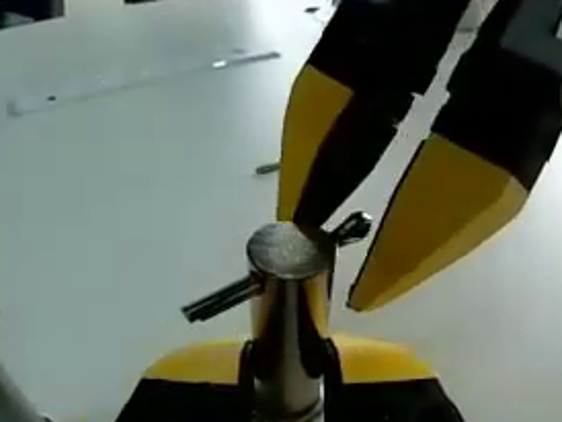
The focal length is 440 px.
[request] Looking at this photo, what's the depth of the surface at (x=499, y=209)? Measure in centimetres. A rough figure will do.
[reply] 8 cm
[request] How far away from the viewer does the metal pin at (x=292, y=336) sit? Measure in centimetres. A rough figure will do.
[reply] 10 cm
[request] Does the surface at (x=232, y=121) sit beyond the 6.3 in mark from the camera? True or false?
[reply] True
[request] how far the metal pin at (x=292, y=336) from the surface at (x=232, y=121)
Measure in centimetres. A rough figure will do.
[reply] 23 cm
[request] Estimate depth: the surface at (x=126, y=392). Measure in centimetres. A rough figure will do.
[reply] 13 cm
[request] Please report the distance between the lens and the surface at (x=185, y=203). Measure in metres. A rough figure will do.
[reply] 0.22 m
